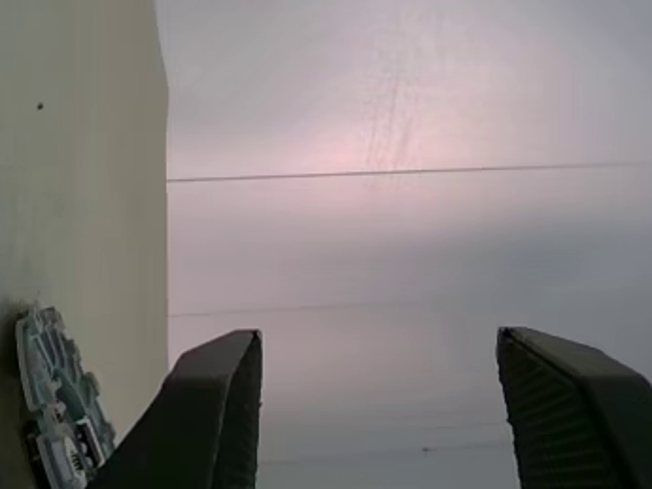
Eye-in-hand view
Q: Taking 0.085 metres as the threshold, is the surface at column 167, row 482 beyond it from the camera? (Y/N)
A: N.
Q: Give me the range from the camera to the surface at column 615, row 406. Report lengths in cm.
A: 7.5 centimetres.
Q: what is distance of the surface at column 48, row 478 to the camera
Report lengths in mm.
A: 175 millimetres.
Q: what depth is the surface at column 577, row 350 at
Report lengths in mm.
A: 93 millimetres.
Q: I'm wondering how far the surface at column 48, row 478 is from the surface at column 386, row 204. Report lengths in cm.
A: 88.9 centimetres.
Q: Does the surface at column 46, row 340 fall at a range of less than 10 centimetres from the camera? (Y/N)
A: N.
